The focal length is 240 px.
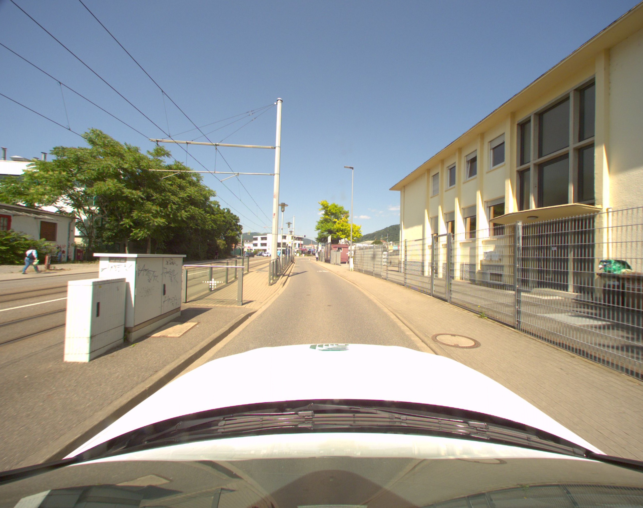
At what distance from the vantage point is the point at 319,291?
9.66 m

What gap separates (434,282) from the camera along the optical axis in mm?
8246

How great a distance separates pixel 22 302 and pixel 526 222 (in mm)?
15806

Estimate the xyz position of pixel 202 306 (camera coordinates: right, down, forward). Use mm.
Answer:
(-3270, 1419, 6387)

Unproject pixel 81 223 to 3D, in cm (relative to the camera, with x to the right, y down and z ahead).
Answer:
(-2557, -305, 2518)

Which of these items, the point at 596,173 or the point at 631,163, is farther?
the point at 596,173

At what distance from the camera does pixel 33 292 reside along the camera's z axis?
7.61 m

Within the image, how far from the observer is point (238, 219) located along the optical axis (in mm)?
58977

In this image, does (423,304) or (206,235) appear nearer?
(423,304)

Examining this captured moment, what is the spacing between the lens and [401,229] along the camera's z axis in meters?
20.3

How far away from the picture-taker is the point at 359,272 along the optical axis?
1885cm

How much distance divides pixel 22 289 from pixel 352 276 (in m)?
14.2

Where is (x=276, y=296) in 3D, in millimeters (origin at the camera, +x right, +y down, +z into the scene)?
(-1767, 1553, 8548)

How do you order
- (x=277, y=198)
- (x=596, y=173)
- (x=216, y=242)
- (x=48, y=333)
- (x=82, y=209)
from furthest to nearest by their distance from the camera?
(x=216, y=242)
(x=82, y=209)
(x=277, y=198)
(x=596, y=173)
(x=48, y=333)

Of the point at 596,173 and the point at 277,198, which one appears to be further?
the point at 277,198

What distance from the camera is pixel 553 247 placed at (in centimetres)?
837

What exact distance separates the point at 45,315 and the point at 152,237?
75.1ft

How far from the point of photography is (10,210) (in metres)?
17.8

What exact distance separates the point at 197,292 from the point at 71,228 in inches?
963

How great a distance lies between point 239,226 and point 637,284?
200 ft

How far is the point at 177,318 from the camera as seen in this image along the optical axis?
502 centimetres

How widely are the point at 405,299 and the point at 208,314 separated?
19.1 ft

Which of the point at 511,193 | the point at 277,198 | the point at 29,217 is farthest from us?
the point at 29,217
